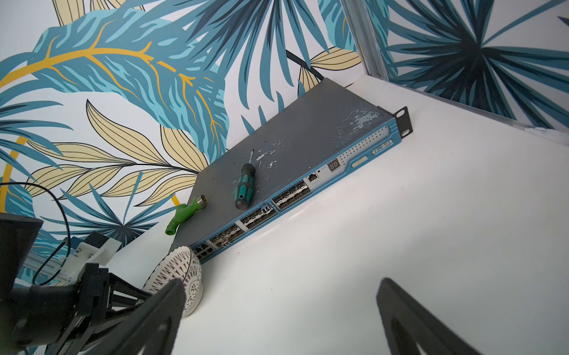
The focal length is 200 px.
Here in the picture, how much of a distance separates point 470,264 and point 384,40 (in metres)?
0.445

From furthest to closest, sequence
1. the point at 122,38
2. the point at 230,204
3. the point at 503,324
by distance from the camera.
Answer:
the point at 122,38, the point at 230,204, the point at 503,324

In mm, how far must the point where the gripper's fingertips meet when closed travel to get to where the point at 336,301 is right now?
144

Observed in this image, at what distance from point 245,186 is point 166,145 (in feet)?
1.195

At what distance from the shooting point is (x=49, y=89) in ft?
1.527

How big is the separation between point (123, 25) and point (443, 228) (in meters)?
0.650

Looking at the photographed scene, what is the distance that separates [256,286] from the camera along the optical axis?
0.275 meters

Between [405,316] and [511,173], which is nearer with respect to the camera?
[405,316]

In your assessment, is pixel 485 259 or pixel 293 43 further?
pixel 293 43

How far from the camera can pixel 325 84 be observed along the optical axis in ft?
1.577

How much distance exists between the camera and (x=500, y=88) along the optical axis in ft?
0.861

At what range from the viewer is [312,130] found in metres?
0.372

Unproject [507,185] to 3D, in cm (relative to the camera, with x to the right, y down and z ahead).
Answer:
(21.3, 0.9, 18.6)

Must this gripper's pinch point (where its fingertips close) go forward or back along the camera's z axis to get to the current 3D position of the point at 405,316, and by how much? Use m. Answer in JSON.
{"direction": "back", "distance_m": 0.020}

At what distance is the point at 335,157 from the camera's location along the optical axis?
293 millimetres

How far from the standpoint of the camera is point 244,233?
35.3cm

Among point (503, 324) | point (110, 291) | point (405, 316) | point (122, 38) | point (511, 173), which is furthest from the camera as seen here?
point (122, 38)

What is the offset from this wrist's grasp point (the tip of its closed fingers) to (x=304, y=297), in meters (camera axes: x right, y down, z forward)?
(0.027, 0.080, 0.132)

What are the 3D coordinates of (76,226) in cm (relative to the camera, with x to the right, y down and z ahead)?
(-66.8, 16.0, 65.4)

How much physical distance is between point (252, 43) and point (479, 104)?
17.70 inches

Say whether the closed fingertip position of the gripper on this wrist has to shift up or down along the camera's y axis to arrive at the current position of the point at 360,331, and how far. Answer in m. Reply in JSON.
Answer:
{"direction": "down", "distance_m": 0.081}

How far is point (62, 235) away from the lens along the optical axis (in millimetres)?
662

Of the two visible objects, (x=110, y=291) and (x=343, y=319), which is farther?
(x=110, y=291)

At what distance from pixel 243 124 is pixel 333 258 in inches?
16.80

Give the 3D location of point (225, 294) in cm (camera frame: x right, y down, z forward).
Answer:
(-8.1, 16.7, 29.8)

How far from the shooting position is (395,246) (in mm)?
207

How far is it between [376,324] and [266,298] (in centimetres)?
13.1
